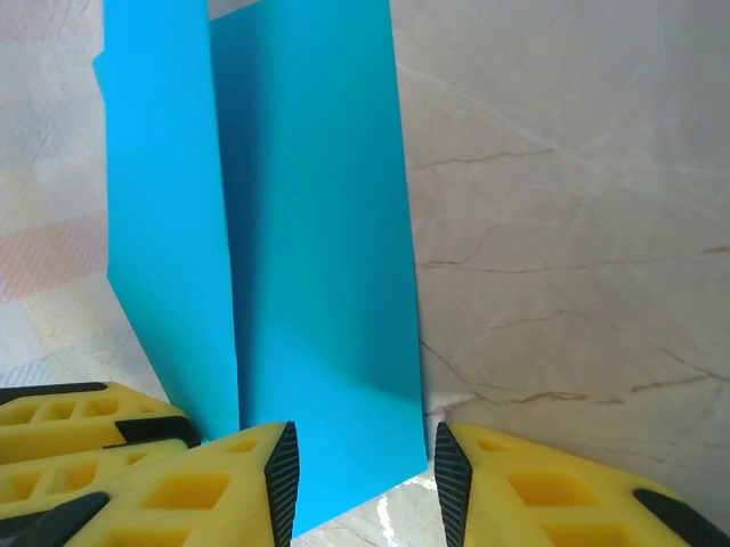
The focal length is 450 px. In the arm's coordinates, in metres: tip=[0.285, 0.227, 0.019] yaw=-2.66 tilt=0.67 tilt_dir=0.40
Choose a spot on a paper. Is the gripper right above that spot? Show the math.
Paper: at (308, 228)
Spot straight below the gripper: (390, 421)
Gap right in the picture ≈ -0.020 m
Gap up in the picture ≈ 0.041 m
Picture right, in the arm's axes = (cos(yaw), sin(yaw)) = (cos(-2.66), sin(-2.66)) = (-0.886, -0.463)
Picture up, in the arm's axes = (-sin(yaw), cos(yaw)) = (0.463, -0.886)
Move = gap right × picture right + gap up × picture up = -0.020 × (-0.886, -0.463) + 0.041 × (0.463, -0.886) = (0.037, -0.027) m
Target = tip + move = (0.285, 0.227) + (0.037, -0.027) = (0.322, 0.200) m
Distance to move = √(0.037² + (-0.027)²) = 0.046 m
Lined up (within 0.02 m)? 0.046 ≥ 0.02, so no
